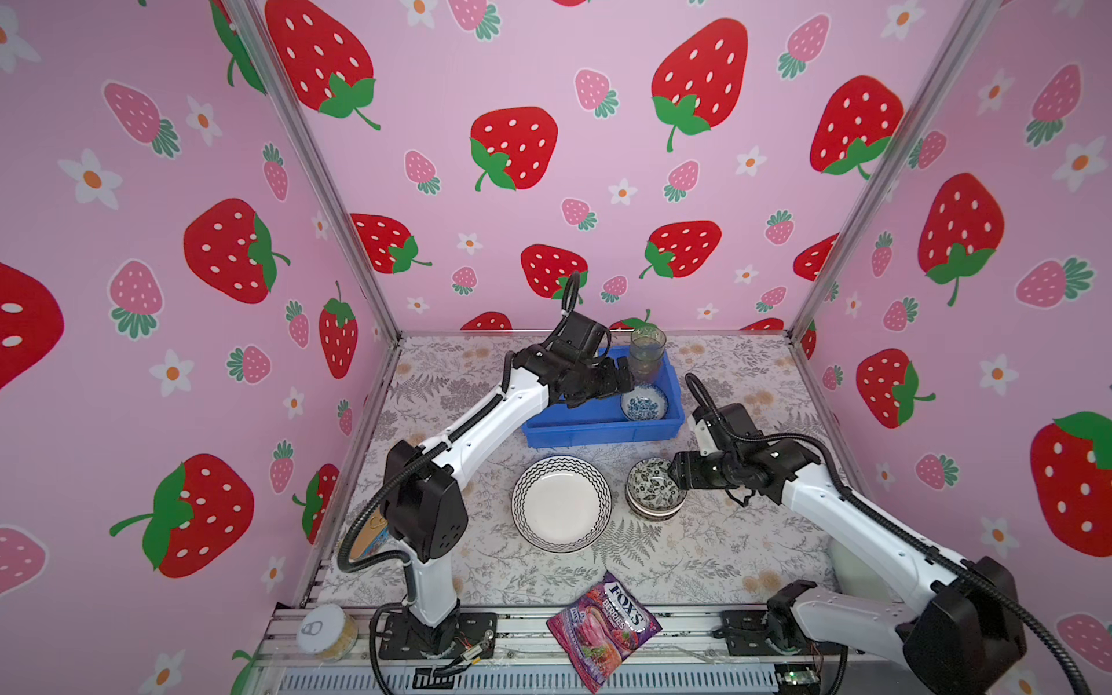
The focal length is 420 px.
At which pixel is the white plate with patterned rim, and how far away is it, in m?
(560, 503), 0.890 m
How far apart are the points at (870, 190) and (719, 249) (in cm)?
33.0
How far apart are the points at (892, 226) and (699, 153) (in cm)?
45.0
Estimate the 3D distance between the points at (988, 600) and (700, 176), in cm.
84.4
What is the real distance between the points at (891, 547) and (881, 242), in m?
0.761
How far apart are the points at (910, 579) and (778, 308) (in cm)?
90.7
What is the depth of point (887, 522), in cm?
47.4
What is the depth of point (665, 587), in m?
0.811
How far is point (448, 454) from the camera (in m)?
0.487
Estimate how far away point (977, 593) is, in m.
0.442
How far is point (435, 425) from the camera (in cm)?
104.8
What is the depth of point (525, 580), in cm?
81.9
